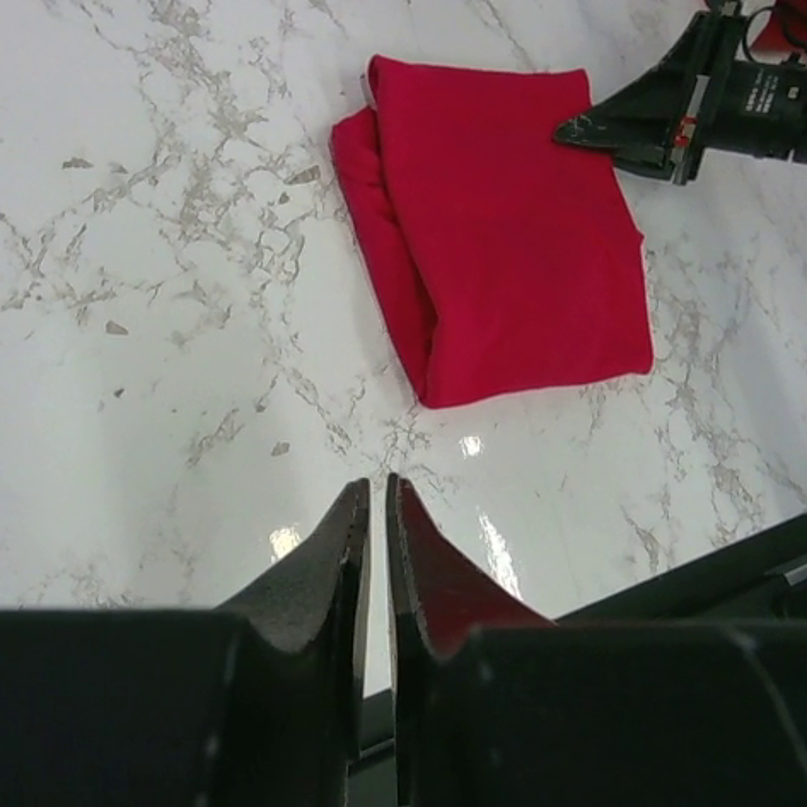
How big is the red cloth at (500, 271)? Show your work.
Actual size ≈ 22.2 cm
Edges: (465, 70), (521, 390)
Size in pixels = √((521 − 465)² + (390 − 70)²) = 325 px
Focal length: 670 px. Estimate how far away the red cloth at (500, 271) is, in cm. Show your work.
Distance from the camera = focal length × actual size / size in pixels = 670 × 22.2 / 325 = 45.8 cm
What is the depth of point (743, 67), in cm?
42.5
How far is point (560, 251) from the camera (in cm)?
44.8
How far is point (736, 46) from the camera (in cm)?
42.3
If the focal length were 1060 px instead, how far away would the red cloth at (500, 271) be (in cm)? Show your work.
Distance from the camera = focal length × actual size / size in pixels = 1060 × 22.2 / 325 = 72.4 cm
